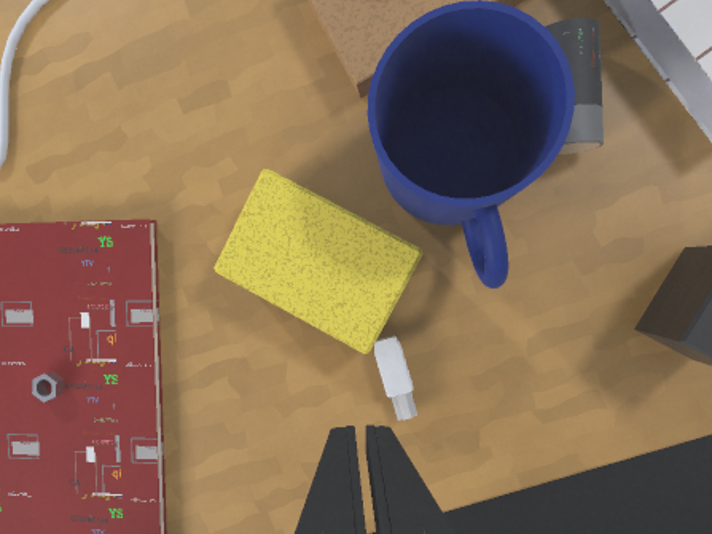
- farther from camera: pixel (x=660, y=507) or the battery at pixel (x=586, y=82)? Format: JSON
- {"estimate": "pixel (x=660, y=507)"}
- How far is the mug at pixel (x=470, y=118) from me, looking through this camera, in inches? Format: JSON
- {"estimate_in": 12.6}
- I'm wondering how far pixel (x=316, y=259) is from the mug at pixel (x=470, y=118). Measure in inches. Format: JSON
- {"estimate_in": 4.7}
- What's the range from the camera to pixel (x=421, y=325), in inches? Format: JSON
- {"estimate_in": 12.9}
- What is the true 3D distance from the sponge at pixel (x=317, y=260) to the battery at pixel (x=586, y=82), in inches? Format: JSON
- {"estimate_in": 6.4}
